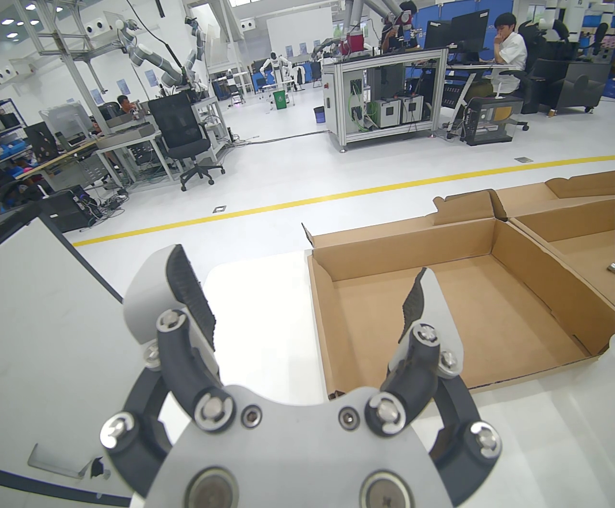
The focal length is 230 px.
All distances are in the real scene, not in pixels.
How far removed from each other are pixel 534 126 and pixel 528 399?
4.010 meters

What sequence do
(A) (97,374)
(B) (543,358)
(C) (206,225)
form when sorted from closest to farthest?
(B) (543,358), (A) (97,374), (C) (206,225)

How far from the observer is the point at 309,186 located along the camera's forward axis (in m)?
2.336

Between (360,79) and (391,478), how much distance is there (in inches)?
130.12

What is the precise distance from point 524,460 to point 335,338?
21.3cm

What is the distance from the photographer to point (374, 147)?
280.5 cm

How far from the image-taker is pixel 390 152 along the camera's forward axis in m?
2.617

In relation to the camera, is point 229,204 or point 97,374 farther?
point 229,204

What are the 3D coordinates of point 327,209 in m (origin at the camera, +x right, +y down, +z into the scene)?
(0.236, -0.404, 1.950)

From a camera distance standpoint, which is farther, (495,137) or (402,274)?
(495,137)

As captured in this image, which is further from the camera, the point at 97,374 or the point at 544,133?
the point at 544,133

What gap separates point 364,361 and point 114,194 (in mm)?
4127

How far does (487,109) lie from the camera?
89.19 inches

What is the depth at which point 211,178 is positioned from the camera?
9.461 feet

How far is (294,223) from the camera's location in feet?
6.129

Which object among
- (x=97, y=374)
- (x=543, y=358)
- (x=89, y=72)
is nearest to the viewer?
(x=543, y=358)

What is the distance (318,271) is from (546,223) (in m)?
0.397

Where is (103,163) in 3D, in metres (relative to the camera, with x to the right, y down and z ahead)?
(-2.869, -1.369, 3.186)

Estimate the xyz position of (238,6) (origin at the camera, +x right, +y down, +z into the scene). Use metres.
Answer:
(-1.459, -5.911, 4.995)

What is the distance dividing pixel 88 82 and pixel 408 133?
5.214m

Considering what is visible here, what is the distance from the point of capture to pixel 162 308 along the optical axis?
80 mm

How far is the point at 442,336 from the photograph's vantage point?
0.282 ft

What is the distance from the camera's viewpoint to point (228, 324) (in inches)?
14.97
